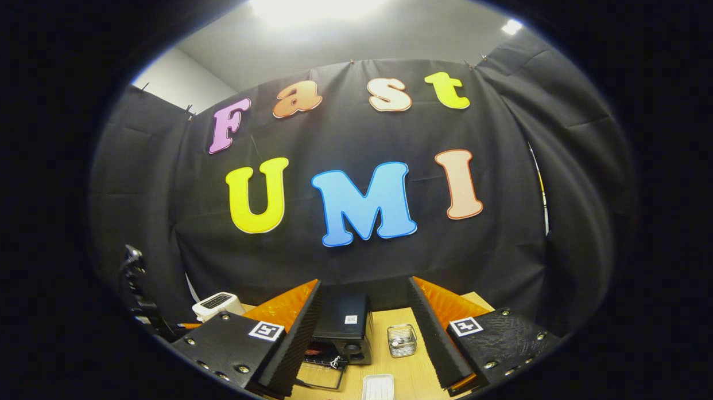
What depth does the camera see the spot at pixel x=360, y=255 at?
58.4 centimetres
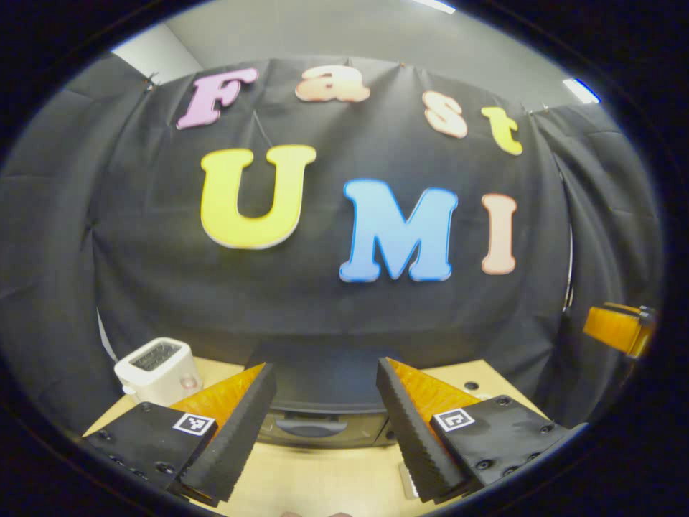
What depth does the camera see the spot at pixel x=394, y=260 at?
61.5 centimetres
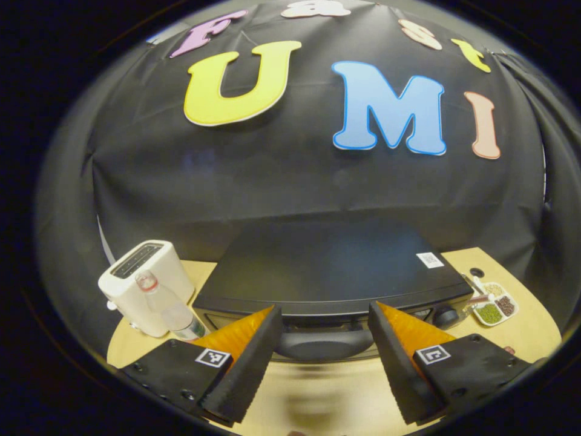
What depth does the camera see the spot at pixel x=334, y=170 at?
43.1 centimetres
